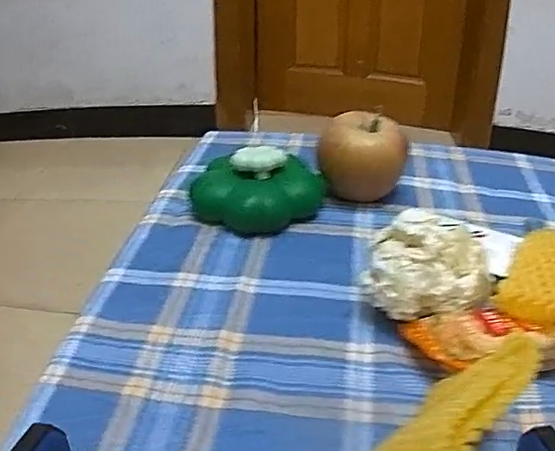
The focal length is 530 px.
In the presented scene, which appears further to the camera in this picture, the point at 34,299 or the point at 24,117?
the point at 24,117

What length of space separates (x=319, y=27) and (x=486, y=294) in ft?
6.07

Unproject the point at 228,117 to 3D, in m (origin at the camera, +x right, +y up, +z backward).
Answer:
(-0.180, 0.396, -1.898)

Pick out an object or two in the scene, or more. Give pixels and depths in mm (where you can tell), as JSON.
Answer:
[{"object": "green flower-shaped container", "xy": [255, 195], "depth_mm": 349}, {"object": "orange wrapper", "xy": [462, 341], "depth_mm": 238}, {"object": "cream foam net", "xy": [423, 264]}, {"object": "apple", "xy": [361, 156], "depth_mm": 364}, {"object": "blue plaid tablecloth", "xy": [234, 397], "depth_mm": 233}]

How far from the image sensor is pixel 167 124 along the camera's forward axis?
6.336ft

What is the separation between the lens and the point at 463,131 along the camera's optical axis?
1.84 meters

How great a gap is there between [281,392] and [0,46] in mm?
2076

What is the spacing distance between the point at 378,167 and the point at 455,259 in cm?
11.6

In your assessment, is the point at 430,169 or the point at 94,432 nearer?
the point at 94,432

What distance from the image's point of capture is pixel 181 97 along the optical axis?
1872 millimetres

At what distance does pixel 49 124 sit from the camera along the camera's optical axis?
1.97m

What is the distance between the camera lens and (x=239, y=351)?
259 millimetres

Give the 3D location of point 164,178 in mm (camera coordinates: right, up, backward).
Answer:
(-364, 156, -1679)

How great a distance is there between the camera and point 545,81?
1658mm

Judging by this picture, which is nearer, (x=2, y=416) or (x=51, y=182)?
(x=2, y=416)

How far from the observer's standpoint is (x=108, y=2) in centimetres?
169.0

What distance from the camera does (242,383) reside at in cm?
24.0

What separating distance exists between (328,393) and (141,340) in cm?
10.1
